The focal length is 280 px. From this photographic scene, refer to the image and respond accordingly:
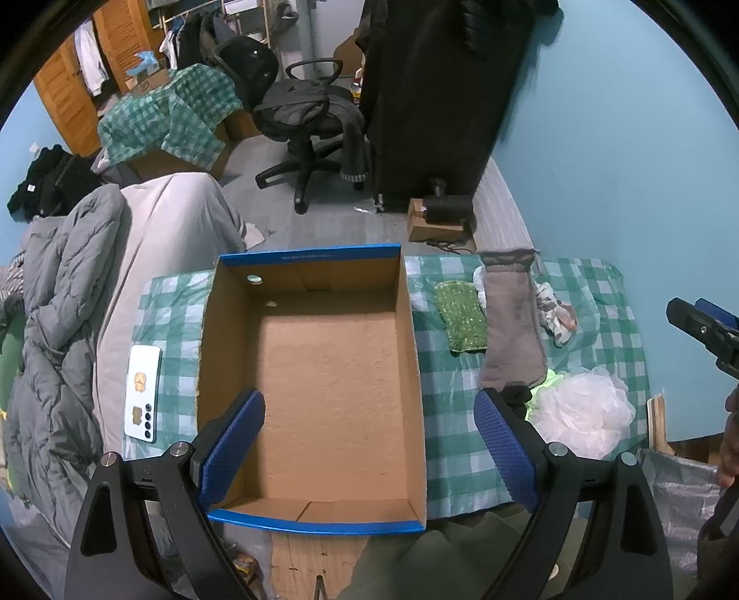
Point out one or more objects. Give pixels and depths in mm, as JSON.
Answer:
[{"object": "bare cardboard box", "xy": [319, 369], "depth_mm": 370}]

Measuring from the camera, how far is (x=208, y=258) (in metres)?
0.980

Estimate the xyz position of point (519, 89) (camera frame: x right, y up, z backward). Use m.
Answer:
(0.520, 0.758, -0.641)

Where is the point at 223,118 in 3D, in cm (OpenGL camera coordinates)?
(-91.1, 121.8, -131.3)

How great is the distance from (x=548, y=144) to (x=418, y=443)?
0.868 metres

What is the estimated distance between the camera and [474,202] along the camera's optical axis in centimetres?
121.7

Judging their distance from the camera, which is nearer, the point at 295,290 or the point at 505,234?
the point at 295,290

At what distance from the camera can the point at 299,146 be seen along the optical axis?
126.0 cm

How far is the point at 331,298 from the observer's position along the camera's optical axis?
1.337 ft

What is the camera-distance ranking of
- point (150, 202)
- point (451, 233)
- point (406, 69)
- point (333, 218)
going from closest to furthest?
point (406, 69), point (150, 202), point (451, 233), point (333, 218)

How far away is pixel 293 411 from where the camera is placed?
0.347 m

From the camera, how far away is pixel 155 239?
2.483 ft

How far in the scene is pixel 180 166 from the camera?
1.224 m

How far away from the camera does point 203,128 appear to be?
1059 mm

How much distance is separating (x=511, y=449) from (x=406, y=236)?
4.287 feet

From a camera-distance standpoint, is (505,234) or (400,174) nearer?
(505,234)

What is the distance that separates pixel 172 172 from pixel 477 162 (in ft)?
5.499

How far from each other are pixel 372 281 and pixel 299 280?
3.92 inches
